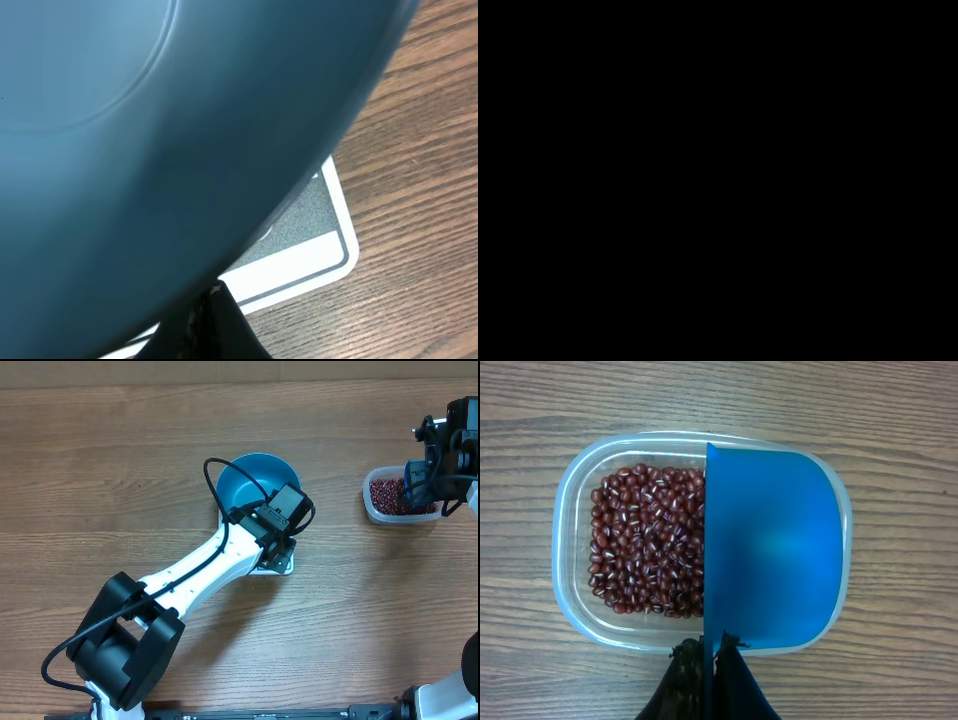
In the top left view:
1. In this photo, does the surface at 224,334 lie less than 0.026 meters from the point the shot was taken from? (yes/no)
No
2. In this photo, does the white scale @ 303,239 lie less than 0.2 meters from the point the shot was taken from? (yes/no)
Yes
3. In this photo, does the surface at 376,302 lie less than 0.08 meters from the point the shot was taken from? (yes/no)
No
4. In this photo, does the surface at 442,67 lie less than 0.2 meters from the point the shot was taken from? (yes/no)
Yes
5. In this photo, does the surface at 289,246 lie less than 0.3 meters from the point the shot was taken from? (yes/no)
Yes
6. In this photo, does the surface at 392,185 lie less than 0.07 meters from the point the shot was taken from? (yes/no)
No
